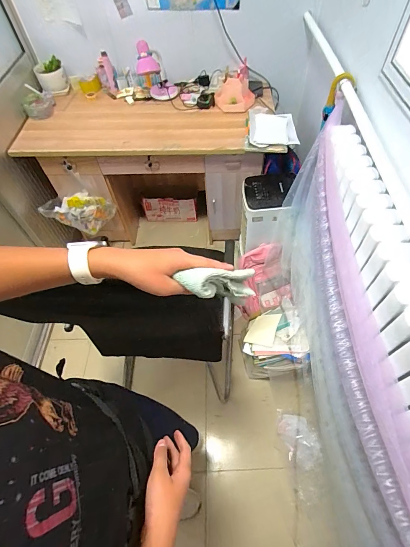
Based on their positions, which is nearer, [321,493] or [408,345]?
[408,345]

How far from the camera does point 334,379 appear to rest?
0.995m

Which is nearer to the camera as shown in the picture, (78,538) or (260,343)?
(78,538)

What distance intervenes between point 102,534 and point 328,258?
867 mm

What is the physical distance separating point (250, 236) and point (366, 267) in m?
0.735

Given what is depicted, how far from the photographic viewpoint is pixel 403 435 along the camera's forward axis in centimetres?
61.7

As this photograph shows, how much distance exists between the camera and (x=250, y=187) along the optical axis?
1.386 m

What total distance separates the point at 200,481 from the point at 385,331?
954 mm

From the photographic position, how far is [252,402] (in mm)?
1399

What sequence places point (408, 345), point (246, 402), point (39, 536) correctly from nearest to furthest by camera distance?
1. point (39, 536)
2. point (408, 345)
3. point (246, 402)

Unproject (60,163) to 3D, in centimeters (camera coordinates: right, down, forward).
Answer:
(-64.6, -49.8, 141.0)

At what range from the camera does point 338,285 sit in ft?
2.890

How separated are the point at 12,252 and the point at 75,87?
1663 mm

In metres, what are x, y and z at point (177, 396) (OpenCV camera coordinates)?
(-0.122, 0.591, 1.451)

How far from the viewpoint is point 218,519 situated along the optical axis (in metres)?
1.178

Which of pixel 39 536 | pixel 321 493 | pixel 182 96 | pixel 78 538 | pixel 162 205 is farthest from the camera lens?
pixel 162 205

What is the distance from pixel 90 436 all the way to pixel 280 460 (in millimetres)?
1183

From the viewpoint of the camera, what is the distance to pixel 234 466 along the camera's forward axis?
1251 millimetres

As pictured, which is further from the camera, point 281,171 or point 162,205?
point 162,205

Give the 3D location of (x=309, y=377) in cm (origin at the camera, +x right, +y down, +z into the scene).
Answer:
(45.9, 45.3, 126.6)

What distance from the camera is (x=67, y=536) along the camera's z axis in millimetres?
230

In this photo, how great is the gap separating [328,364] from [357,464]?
321 millimetres

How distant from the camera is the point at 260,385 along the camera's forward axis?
1428 mm
